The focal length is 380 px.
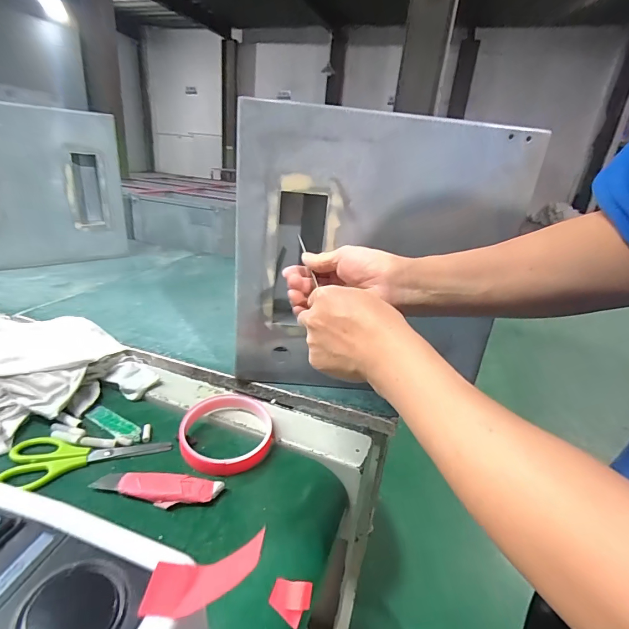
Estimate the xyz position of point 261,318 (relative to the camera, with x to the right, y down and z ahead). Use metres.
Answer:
(-0.063, 0.004, 0.449)

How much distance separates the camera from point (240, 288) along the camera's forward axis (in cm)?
42.8

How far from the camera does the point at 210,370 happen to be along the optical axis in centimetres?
50.0

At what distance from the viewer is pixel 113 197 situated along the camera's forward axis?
2.979ft

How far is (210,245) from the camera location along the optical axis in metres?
1.769

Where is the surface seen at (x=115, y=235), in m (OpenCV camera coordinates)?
(-0.469, -0.188, 0.895)

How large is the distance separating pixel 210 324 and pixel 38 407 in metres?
0.286

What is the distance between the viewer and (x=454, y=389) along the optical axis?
215 millimetres

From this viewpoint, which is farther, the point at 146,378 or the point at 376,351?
the point at 146,378

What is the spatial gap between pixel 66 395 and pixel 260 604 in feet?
0.899

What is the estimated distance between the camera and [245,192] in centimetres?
38.8

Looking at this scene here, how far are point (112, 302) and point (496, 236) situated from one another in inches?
24.10

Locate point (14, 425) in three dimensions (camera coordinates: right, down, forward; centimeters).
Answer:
(-28.1, 10.4, 35.5)

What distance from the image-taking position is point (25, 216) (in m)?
0.775

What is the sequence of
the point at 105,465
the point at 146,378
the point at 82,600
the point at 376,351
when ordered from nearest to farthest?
1. the point at 82,600
2. the point at 376,351
3. the point at 105,465
4. the point at 146,378

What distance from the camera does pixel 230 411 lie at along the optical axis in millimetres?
397

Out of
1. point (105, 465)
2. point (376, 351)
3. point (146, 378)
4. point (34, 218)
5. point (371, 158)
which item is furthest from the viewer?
point (34, 218)

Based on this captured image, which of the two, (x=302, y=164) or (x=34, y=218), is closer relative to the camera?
(x=302, y=164)

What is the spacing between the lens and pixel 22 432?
0.363 metres

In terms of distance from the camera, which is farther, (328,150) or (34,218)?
(34,218)

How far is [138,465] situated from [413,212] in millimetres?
364

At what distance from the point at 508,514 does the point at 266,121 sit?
0.368 metres

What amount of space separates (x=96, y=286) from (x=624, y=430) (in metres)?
1.835
